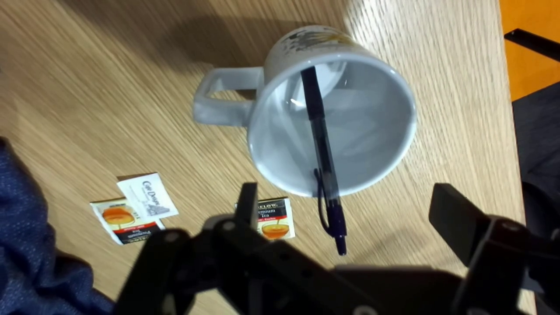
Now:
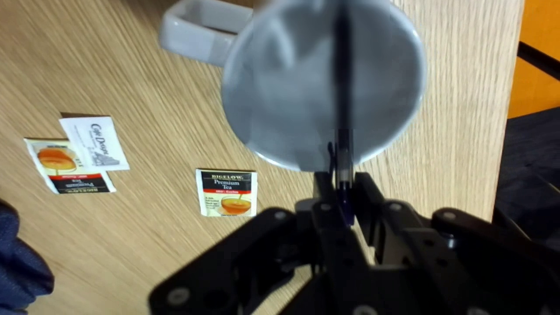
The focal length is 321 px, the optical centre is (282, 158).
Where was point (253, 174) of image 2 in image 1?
[285, 200]
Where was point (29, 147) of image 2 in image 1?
[95, 209]
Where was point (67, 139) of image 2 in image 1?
[124, 197]
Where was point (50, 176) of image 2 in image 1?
[114, 231]
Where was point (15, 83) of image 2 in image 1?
[79, 160]
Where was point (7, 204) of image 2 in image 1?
[81, 260]
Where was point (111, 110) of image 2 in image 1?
[157, 167]
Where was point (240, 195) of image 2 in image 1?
[278, 220]
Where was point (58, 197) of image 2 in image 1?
[122, 247]
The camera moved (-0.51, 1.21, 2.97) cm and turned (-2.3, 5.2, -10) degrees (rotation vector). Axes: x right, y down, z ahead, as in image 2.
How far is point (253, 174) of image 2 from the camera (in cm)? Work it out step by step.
Match in image 1: (285, 200)
Lens distortion: small
Without the rotation = (285, 200) rotated by (2.3, -5.2, 10) degrees = (250, 185)
Shift in y = 185 - 174 = 11 px
Pixels from centre = 185 - 158 = 27 px
Depth = (focal length × move down - pixels from centre × move ahead) / shift = (321 × 1.21 - 27 × 2.97) / 11 = (388.41 - 80.19) / 11 = 308.22 / 11 = 28.0 cm
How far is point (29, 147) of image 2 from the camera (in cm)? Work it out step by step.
Match in image 1: (95, 209)
Lens distortion: small
Without the rotation = (95, 209) rotated by (2.3, -5.2, 10) degrees = (49, 161)
Shift in x = 49 - 29 = 20 px
Pixels from centre = 49 - 282 = -233 px
Depth = (focal length × move right - pixels from centre × move ahead) / shift = (321 × (-0.51) - (-233) × 2.97) / 20 = (-163.71 - (-692.01)) / 20 = 528.3 / 20 = 26.4 cm
